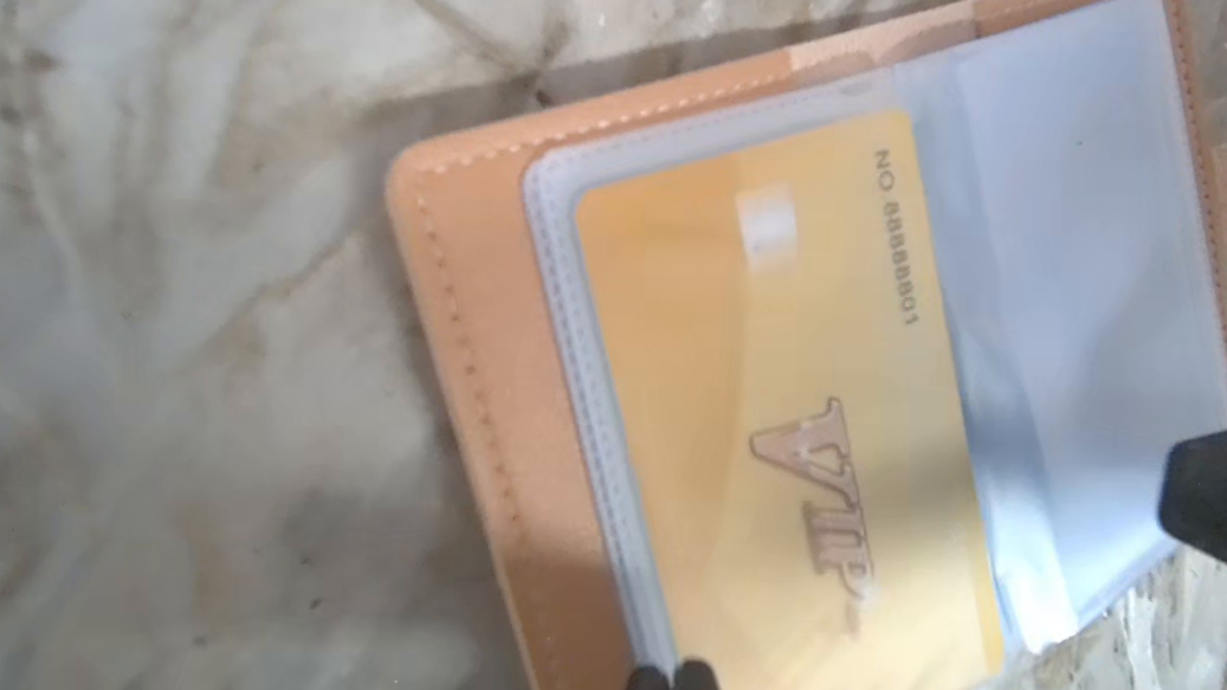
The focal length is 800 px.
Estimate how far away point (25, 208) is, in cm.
7.7
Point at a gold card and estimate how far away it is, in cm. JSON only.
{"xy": [766, 292], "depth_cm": 10.6}
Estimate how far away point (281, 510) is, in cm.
8.7
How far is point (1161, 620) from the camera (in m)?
0.164
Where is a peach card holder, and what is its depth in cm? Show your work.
Pixel: (994, 70)
Edge pixels: (884, 23), (1067, 634)
Size in the image = √((1067 − 884)² + (634 − 23)²) = 638 px
Real size ≈ 10.1 cm
Distance = focal length × real size ÷ size in the image = 800 × 10.1 ÷ 638 = 12.7 cm
